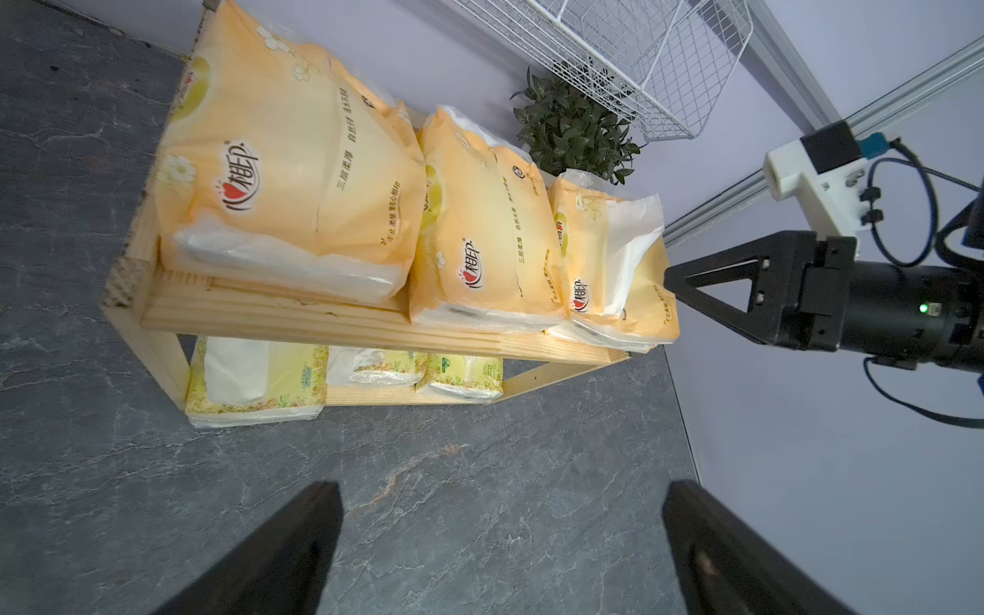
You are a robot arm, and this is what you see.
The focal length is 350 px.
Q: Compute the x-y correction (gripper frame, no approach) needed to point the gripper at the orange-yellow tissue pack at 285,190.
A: left 9.0 centimetres; up 6.2 centimetres
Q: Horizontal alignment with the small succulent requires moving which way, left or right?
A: right
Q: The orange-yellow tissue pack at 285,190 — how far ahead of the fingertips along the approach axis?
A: 8.9 centimetres
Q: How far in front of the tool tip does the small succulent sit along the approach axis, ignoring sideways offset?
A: 41.2 centimetres
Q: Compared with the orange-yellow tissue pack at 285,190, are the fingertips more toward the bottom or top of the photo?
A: bottom
